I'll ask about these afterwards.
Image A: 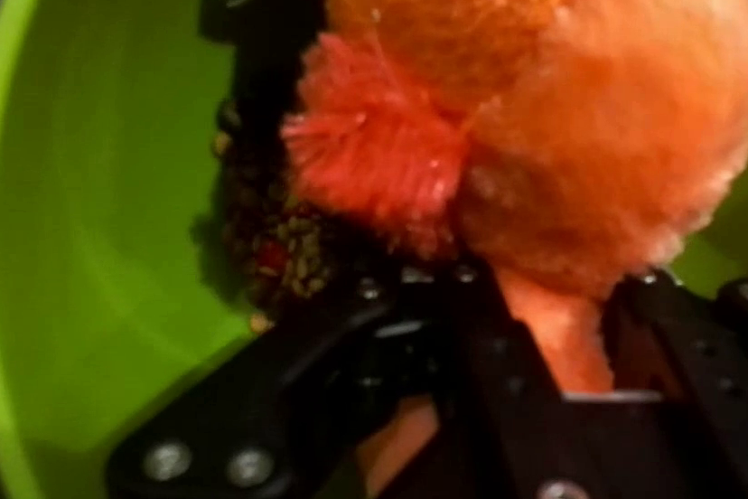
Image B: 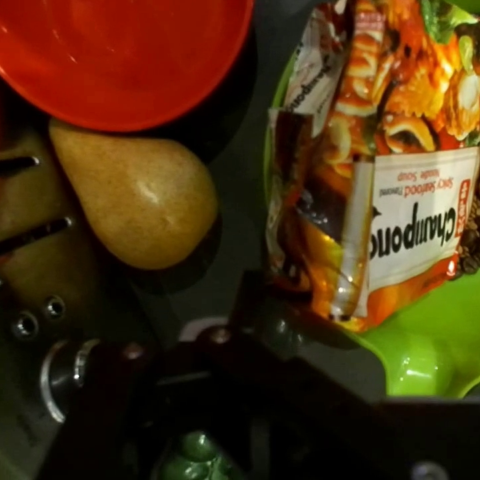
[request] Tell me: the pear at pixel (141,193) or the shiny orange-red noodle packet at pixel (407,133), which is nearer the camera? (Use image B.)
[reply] The shiny orange-red noodle packet.
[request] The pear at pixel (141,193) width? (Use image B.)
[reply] Approximately 7.4 centimetres.
